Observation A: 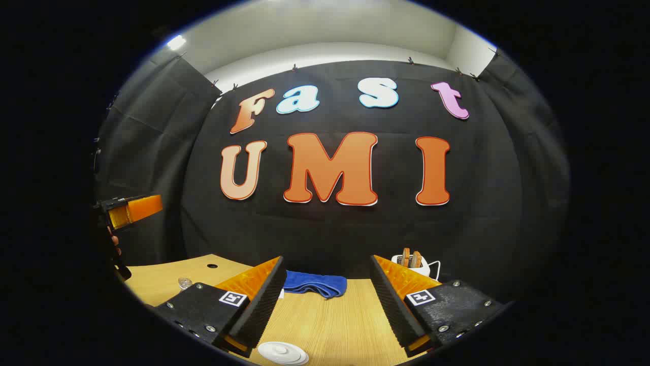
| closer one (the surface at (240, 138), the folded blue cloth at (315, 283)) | the folded blue cloth at (315, 283) |
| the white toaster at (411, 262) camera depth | 0.420 m |
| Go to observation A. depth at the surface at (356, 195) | 0.554 m |
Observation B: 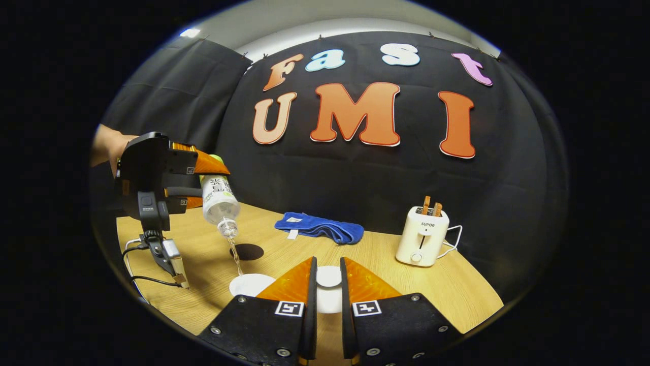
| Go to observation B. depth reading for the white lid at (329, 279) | 0.107 m |
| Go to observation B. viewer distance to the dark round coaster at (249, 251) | 0.383 m |
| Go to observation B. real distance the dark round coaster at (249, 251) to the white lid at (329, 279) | 0.372 m |
